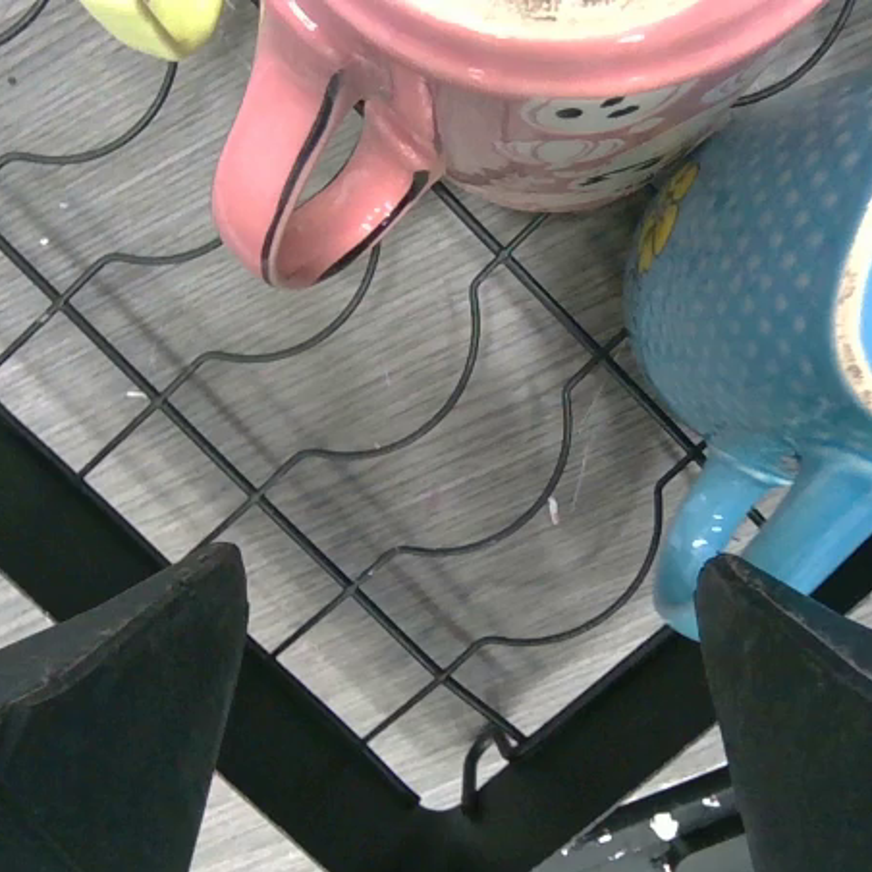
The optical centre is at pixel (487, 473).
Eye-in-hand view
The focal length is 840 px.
**Question:** Suppose the fingertips of the gripper sit at the origin. Along the camera axes, x forward, y left, z up, where is the bottom-up pink mug, in mm?
**Answer:** (-49, -9, 62)

